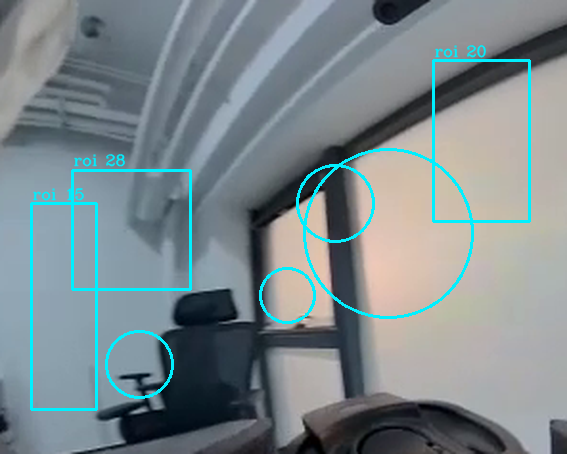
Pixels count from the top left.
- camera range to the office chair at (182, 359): 1.51m
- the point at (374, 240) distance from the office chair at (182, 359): 1.17m
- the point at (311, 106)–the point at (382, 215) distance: 0.56m
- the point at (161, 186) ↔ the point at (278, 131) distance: 1.35m
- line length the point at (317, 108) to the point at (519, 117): 0.81m
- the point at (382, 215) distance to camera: 1.27m
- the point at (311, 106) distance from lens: 1.26m
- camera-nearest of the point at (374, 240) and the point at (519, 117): the point at (519, 117)
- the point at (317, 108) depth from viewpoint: 1.27m
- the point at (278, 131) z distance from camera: 1.48m
